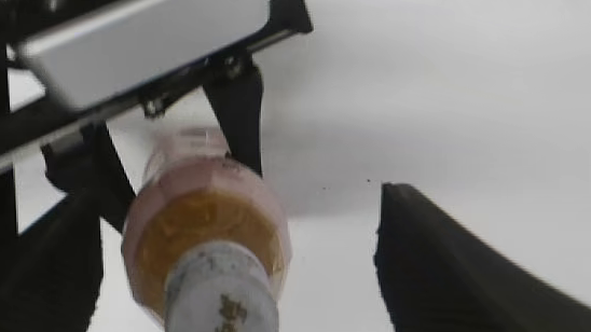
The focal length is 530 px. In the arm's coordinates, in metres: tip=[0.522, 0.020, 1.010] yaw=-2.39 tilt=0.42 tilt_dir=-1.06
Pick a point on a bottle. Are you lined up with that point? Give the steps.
Bottle: pixel (204, 221)
Going straight down, the gripper lands at: (223, 187)
Offset right in the picture: about -0.007 m
Offset up in the picture: about -0.010 m
Picture right, in the arm's axes = (cos(yaw), sin(yaw)) = (cos(-2.39), sin(-2.39)) = (-0.731, -0.683)
Picture up, in the arm's axes = (-sin(yaw), cos(yaw)) = (0.683, -0.731)
Move = offset right * picture right + offset up * picture up = -0.007 * (-0.731, -0.683) + (-0.010) * (0.683, -0.731) = (-0.002, 0.012) m
Target = tip + move = (0.522, 0.020) + (-0.002, 0.012) = (0.520, 0.032) m
Distance to move = sqrt((-0.002)^2 + 0.012^2) = 0.012 m
Lined up (within 0.02 m)? 0.012 < 0.02, so yes
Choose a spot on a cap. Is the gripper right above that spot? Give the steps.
Cap: pixel (221, 326)
Going straight down, the gripper lands at: (223, 187)
Offset right in the picture: about -0.005 m
Offset up in the picture: about -0.028 m
Picture right, in the arm's axes = (cos(yaw), sin(yaw)) = (cos(-2.39), sin(-2.39)) = (-0.731, -0.683)
Picture up, in the arm's axes = (-sin(yaw), cos(yaw)) = (0.683, -0.731)
Move = offset right * picture right + offset up * picture up = -0.005 * (-0.731, -0.683) + (-0.028) * (0.683, -0.731) = (-0.015, 0.024) m
Target = tip + move = (0.522, 0.020) + (-0.015, 0.024) = (0.507, 0.044) m
Distance to move = sqrt((-0.015)^2 + 0.024^2) = 0.028 m
Lined up (within 0.02 m)? 0.028 >= 0.02, so no
